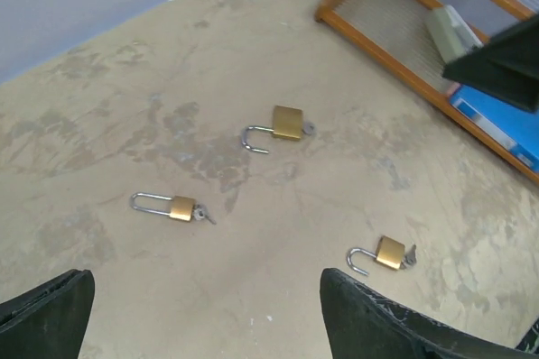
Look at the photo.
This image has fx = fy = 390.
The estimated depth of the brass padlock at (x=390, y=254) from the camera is 49.9 cm.
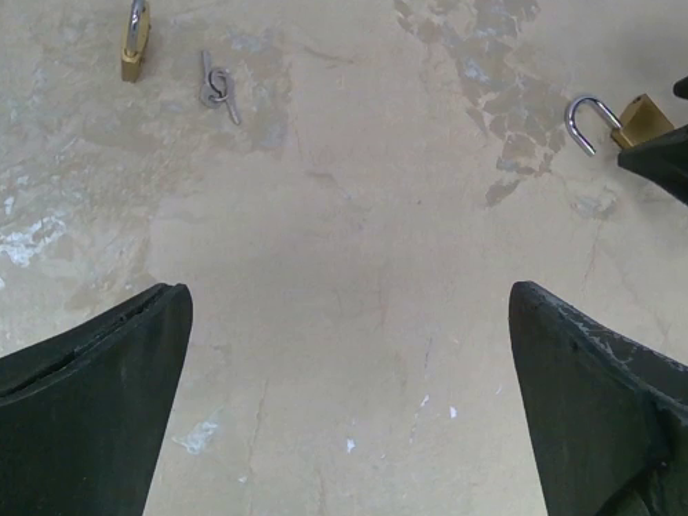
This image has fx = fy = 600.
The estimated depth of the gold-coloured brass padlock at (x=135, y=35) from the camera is 29.7 cm.
